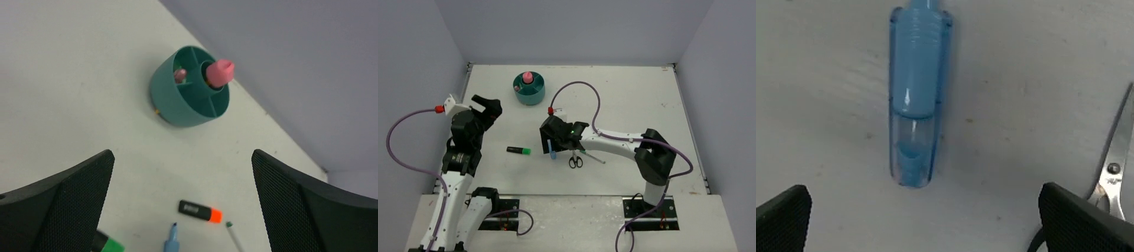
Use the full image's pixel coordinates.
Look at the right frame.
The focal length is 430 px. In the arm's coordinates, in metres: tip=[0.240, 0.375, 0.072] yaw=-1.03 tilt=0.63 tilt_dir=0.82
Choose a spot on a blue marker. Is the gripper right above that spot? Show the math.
Blue marker: at (920, 84)
Where the gripper would land: (951, 136)
Gap right in the image ≈ -0.012 m
Gap up in the image ≈ 0.027 m
Image right, in the arm's axes = (cos(yaw), sin(yaw)) = (cos(-1.03), sin(-1.03)) = (0.515, -0.857)
Image up, in the arm's axes = (-sin(yaw), cos(yaw)) = (0.857, 0.515)
Move = gap right * image right + gap up * image up = -0.012 * (0.515, -0.857) + 0.027 * (0.857, 0.515) = (0.017, 0.024) m
Goal = tip + move = (0.240, 0.375) + (0.017, 0.024) = (0.257, 0.399) m
Length of the move = sqrt(0.017^2 + 0.024^2) = 0.029 m
Lined up (within 0.02 m)? 0.029 >= 0.02, so no
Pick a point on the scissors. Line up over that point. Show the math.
Scissors: at (1109, 177)
Where the gripper would land: (951, 136)
Gap right in the image ≈ 0.073 m
Gap up in the image ≈ -0.016 m
Image right, in the arm's axes = (cos(yaw), sin(yaw)) = (cos(-1.03), sin(-1.03)) = (0.515, -0.857)
Image up, in the arm's axes = (-sin(yaw), cos(yaw)) = (0.857, 0.515)
Move = gap right * image right + gap up * image up = 0.073 * (0.515, -0.857) + (-0.016) * (0.857, 0.515) = (0.024, -0.071) m
Goal = tip + move = (0.240, 0.375) + (0.024, -0.071) = (0.264, 0.304) m
Length of the move = sqrt(0.024^2 + (-0.071)^2) = 0.075 m
Lined up to begin with (within 0.02 m)? 0.075 >= 0.02, so no
